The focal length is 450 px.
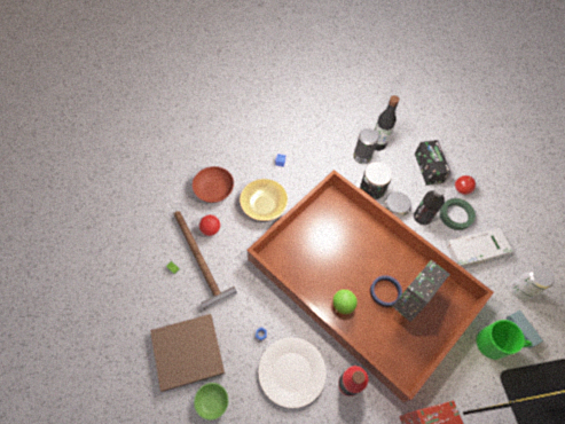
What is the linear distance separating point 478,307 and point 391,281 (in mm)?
246

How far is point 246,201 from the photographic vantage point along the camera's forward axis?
1466 mm

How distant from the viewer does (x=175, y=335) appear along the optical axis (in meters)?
1.243

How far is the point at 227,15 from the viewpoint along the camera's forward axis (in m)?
1.911

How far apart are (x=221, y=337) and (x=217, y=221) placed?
0.351 m

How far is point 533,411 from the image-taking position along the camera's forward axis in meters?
1.194

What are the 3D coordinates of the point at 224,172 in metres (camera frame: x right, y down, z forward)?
(-0.197, -0.132, 1.505)

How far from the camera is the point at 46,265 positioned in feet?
4.444

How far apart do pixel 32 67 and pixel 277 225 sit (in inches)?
47.29

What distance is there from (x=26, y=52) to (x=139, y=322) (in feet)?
4.065

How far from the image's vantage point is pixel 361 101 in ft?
5.596

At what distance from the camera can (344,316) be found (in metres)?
1.306

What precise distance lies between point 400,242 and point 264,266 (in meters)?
0.450

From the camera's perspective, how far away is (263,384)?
1.196 meters

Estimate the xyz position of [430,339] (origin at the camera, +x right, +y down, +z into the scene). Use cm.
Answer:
(42.4, 36.7, 128.3)

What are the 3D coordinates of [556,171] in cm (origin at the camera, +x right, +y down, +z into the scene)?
(94.9, -14.0, 158.0)

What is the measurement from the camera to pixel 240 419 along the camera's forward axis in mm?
1167
